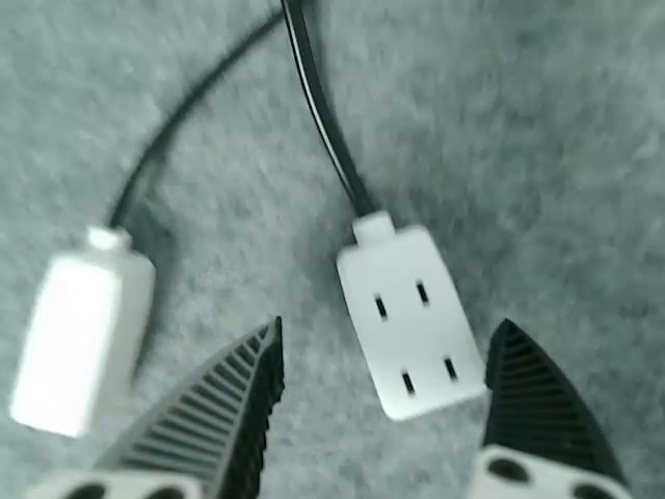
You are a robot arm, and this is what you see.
Tell me the distance from the viewpoint to point (482, 301). [millimeters]
Answer:
150
What is the depth value of point (50, 150)? [millimeters]
Answer:
148
Which is closer to the camera if you compare point (439, 187) and point (189, 403)?
Answer:
point (189, 403)
the depth at point (627, 258)? [millimeters]
Answer:
148
